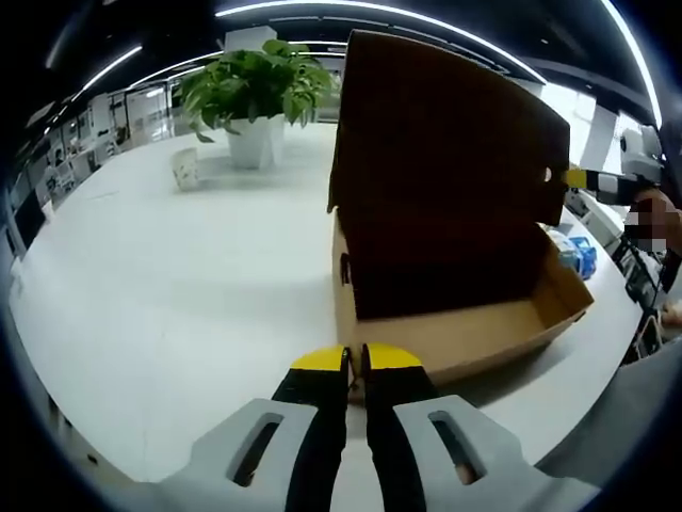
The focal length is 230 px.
the white pot at column 256, row 141 depth from viewpoint (mm) ... 430
distance from camera to the spot at column 240, row 233 (mm) ... 308
farther of the shoe box at column 448, row 320 and the potted plant at column 256, row 91 ... potted plant
proximity winner the spot at column 289, row 201 vs the spot at column 172, row 239 ... spot at column 172, row 239
the spot at column 270, row 269 camera depth (mm) ... 263
